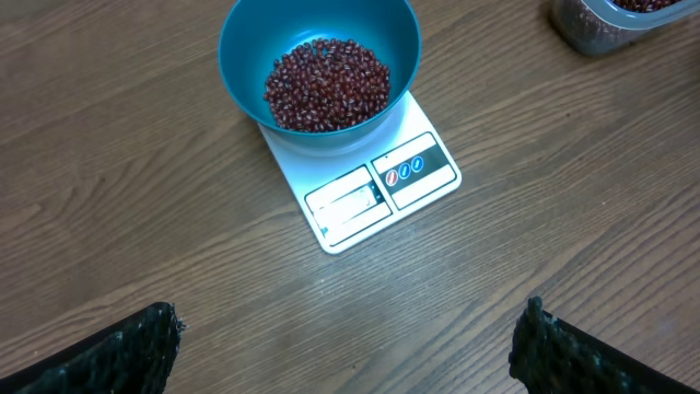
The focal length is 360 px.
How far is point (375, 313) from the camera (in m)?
0.330
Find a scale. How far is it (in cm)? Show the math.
Location: (363, 182)
Edges: (292, 192), (429, 121)
Apparent span = √((429 - 292)² + (192 - 121)²) = 154 px
True span ≈ 15.3 cm
Depth = focal length × true span / apparent span = 360 × 15.3 / 154 = 35.8 cm
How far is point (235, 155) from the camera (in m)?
0.379
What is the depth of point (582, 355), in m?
0.070
